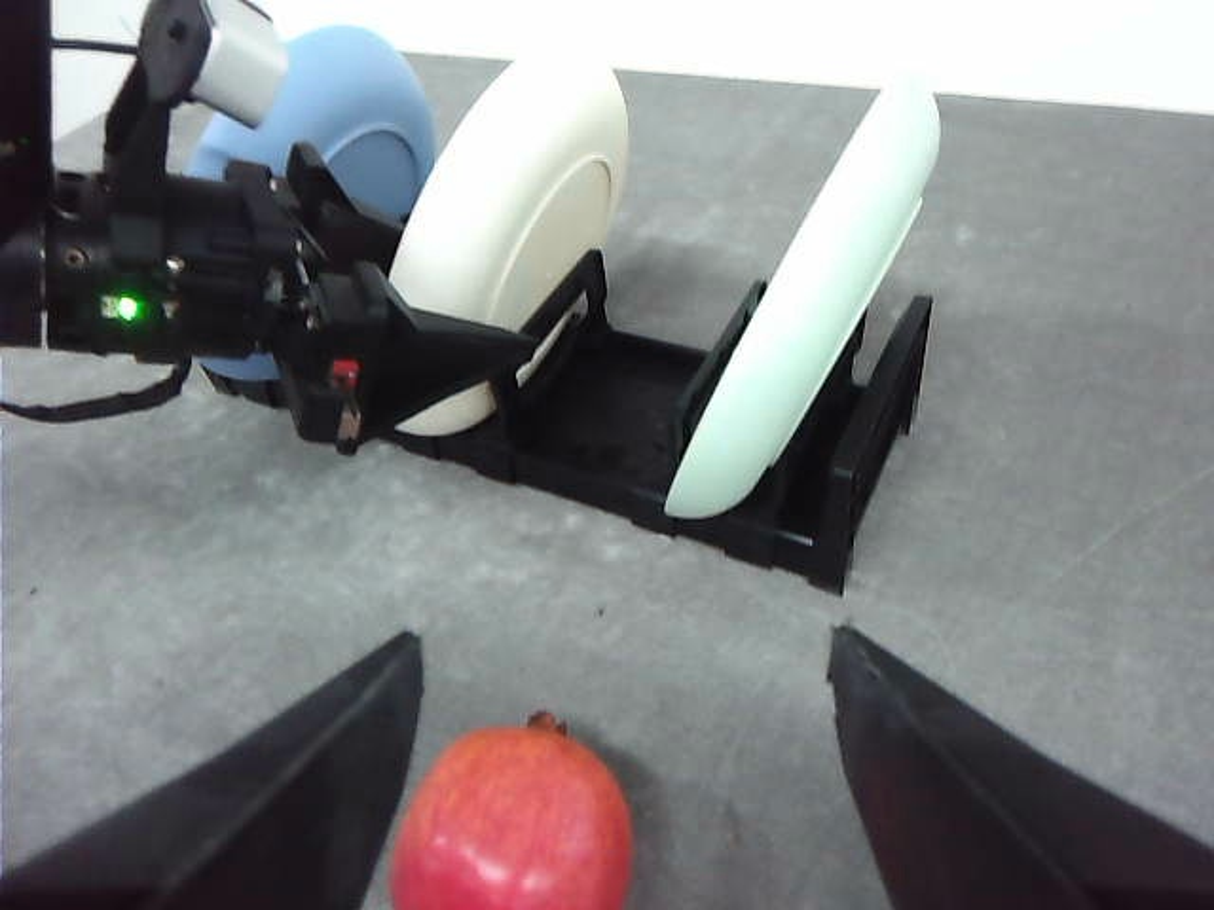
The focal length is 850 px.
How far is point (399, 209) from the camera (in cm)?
49.6
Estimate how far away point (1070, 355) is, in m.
0.46
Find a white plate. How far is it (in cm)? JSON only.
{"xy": [522, 211], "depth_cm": 35.7}
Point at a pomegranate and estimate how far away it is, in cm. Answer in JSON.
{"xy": [515, 825], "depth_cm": 25.5}
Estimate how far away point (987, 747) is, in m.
0.09
